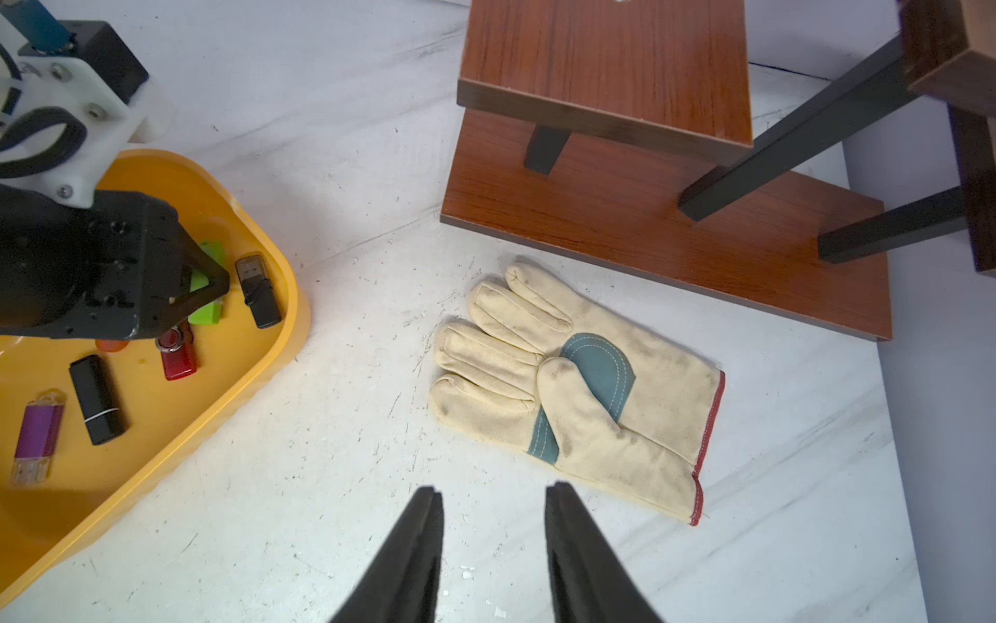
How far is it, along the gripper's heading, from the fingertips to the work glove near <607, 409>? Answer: 0.167 meters.
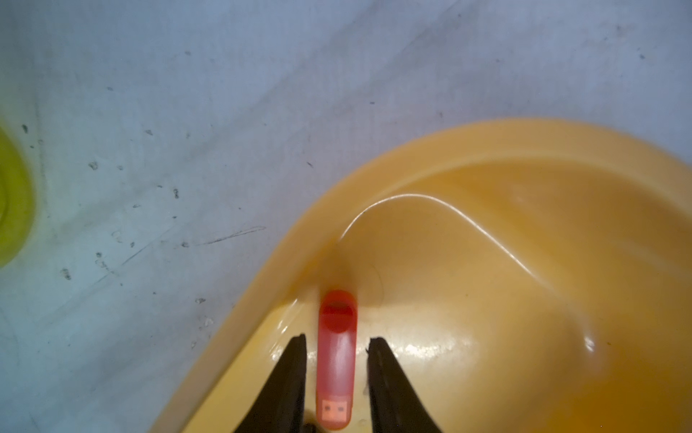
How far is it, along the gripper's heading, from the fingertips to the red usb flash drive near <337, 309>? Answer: 0.011 meters.
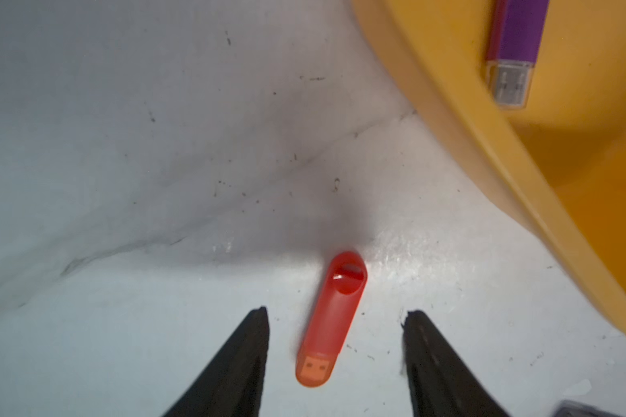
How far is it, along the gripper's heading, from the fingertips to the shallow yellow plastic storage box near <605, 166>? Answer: 0.041 meters.
